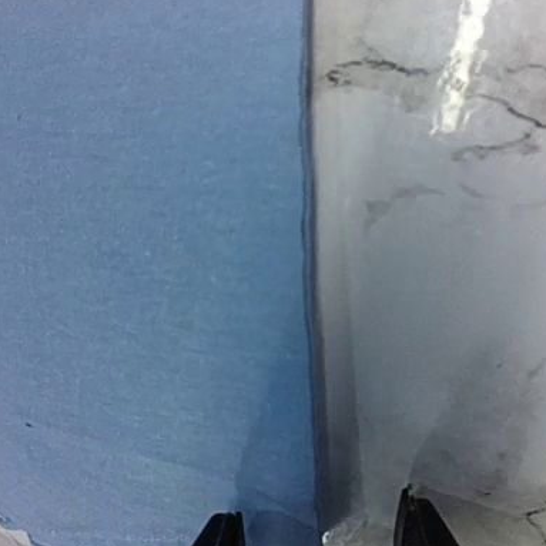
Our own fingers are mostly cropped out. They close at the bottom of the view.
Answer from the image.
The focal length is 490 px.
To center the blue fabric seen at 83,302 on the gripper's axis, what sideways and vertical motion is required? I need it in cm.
5.3cm left, then 3.6cm up.
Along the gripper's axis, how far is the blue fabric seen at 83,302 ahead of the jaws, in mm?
36mm.
